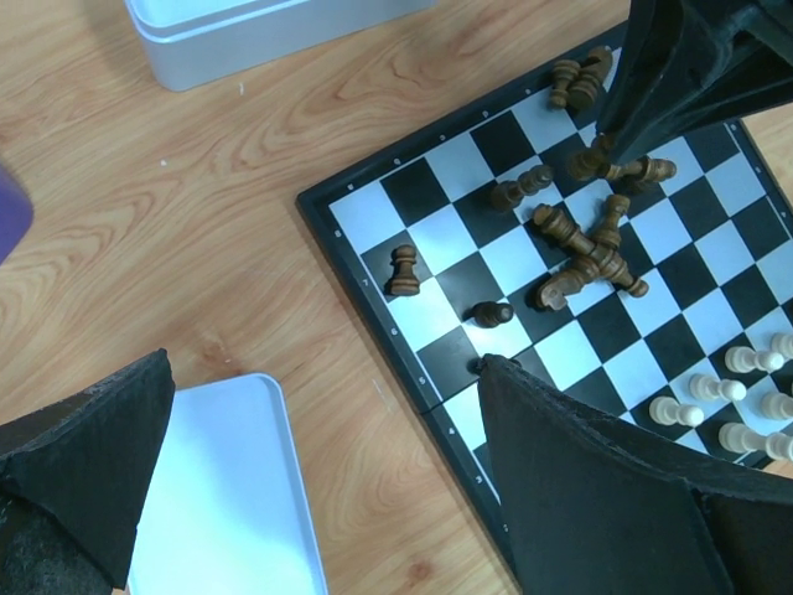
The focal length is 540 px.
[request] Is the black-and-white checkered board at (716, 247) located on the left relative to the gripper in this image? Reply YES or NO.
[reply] NO
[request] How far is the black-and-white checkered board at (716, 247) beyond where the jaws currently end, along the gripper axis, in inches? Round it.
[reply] That'd be 6 inches.
